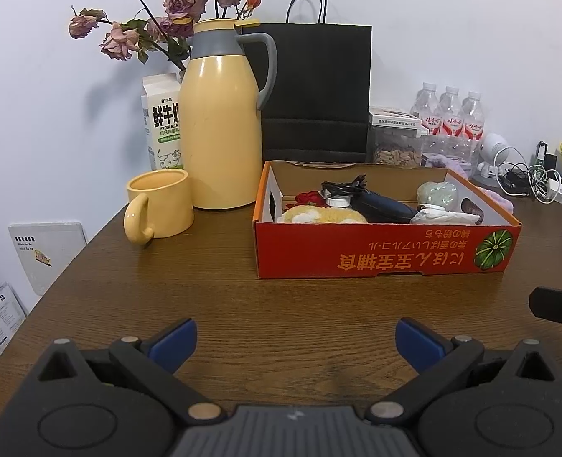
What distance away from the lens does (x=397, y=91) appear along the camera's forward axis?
64.6 centimetres

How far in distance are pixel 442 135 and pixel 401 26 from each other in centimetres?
27.8

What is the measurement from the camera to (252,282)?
33.8 cm

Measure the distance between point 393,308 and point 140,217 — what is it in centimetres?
31.8

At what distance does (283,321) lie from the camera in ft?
0.928

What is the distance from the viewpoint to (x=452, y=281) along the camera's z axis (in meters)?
0.325

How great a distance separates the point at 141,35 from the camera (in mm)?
493

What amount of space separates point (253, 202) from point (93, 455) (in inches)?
19.53

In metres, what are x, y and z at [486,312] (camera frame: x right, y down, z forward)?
(0.221, 0.089, 0.274)

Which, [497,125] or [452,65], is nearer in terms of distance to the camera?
[452,65]

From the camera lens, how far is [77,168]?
2.500ft

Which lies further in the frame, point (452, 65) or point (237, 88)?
point (452, 65)

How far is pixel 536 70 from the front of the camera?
1.821 ft

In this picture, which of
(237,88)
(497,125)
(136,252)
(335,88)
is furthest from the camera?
(497,125)

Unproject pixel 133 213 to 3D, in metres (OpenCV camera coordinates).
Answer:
(-0.187, -0.020, 0.364)

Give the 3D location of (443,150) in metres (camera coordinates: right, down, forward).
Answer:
(0.380, -0.189, 0.653)

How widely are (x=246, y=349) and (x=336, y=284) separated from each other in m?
0.125

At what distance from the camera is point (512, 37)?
0.528 m

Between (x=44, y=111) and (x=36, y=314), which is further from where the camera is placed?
(x=44, y=111)

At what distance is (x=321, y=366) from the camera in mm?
234

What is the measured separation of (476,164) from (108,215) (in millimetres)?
1038

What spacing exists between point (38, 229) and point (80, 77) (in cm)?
54.6

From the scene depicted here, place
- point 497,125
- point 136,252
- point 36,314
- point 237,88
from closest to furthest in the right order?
1. point 36,314
2. point 136,252
3. point 237,88
4. point 497,125
